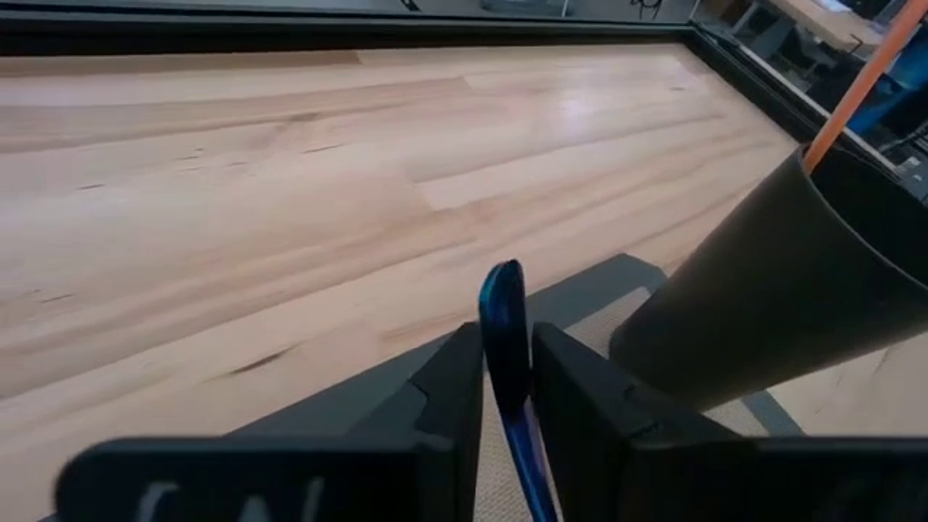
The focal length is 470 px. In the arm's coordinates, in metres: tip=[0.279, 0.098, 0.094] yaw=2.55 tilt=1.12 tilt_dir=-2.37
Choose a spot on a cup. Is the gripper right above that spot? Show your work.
Cup: at (769, 283)
Spot straight below the gripper: (393, 475)
Offset right in the picture ≈ 0.102 m
Offset up in the picture ≈ 0.047 m
Picture right, in the arm's axes = (cos(yaw), sin(yaw)) = (cos(2.55), sin(2.55)) = (-0.830, 0.558)
Picture up, in the arm's axes = (-sin(yaw), cos(yaw)) = (-0.558, -0.830)
Move = offset right × picture right + offset up × picture up = 0.102 × (-0.830, 0.558) + 0.047 × (-0.558, -0.830) = (-0.111, 0.018) m
Goal = tip + move = (0.279, 0.098) + (-0.111, 0.018) = (0.168, 0.116) m
Distance to move = √((-0.111)² + 0.018²) = 0.112 m
Lined up (within 0.02 m)? 0.112 ≥ 0.02, so no
